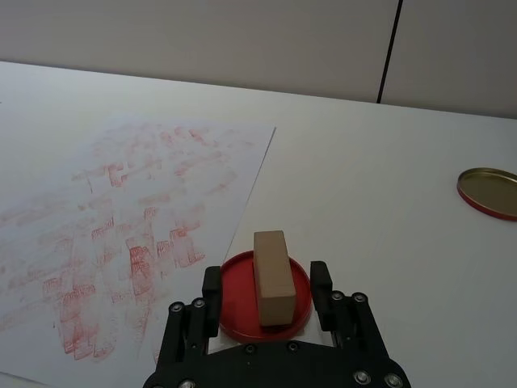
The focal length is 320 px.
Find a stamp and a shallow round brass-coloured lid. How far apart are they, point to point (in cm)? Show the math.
Stamp: at (274, 276), depth ≈ 17.1 cm
Shallow round brass-coloured lid: at (490, 193), depth ≈ 27.6 cm
Difference across the image ≈ 20.0 cm
Depth difference = 27.6 - 17.1 = 10.5 cm
Distance = √(difference across the image² + depth difference²) = √(20.0² + 10.5²) = 22.6 cm
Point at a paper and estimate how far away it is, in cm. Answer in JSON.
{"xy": [122, 210], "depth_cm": 27.4}
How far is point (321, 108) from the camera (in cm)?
40.7
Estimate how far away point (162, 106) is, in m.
0.425
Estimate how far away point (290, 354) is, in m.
0.106
